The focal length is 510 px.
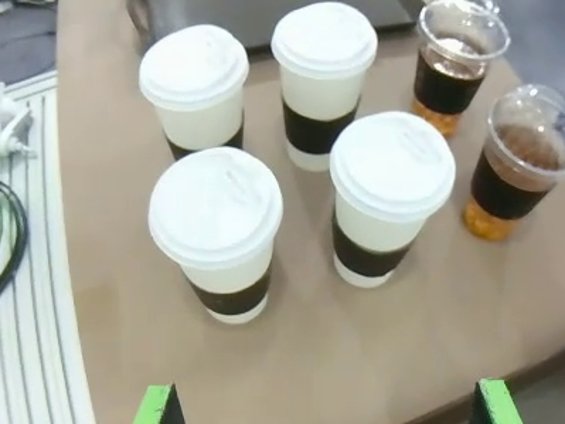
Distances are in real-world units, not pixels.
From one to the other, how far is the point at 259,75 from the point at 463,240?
0.314 m

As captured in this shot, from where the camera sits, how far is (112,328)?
457 mm

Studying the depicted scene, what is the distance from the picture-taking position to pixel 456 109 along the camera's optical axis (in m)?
0.521

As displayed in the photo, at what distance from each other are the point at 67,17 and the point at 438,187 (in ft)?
2.050

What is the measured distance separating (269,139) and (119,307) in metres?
0.242

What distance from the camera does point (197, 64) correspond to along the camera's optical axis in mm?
398

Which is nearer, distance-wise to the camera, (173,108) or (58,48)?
(173,108)

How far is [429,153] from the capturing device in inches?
13.81

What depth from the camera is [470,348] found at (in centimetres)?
44.4

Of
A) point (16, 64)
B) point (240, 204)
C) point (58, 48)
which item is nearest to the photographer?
point (240, 204)

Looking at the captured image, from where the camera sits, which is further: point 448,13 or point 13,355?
point 13,355

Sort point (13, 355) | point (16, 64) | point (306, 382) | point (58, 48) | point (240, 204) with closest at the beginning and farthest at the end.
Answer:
point (240, 204) → point (306, 382) → point (13, 355) → point (58, 48) → point (16, 64)

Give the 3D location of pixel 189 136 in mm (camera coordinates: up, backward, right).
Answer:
(64, -432, -80)

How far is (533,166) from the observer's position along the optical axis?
37.4cm

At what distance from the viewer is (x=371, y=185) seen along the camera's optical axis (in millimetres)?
339

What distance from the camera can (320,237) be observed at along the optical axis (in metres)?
0.505

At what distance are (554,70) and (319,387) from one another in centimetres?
197.2

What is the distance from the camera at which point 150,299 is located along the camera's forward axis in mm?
472

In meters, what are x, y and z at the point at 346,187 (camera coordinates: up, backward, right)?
(0.016, -0.346, 0.043)

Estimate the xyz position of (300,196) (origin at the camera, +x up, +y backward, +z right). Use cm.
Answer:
(1.6, -53.0, 1.9)

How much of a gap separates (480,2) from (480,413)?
43.7cm

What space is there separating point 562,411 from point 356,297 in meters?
0.230

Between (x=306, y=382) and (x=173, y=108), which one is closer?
(x=173, y=108)
